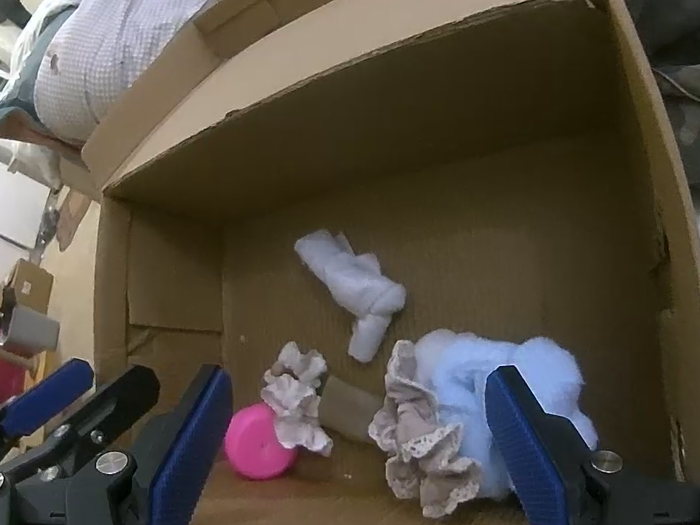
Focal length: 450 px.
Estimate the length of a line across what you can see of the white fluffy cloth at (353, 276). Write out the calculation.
True size ~ 6.5 cm
Edge pixels: (332, 234), (384, 335)
Size in the image = sqrt((384 - 332)**2 + (335 - 234)**2) = 114 px
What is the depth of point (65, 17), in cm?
50.6
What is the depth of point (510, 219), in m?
0.21
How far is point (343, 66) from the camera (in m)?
0.15
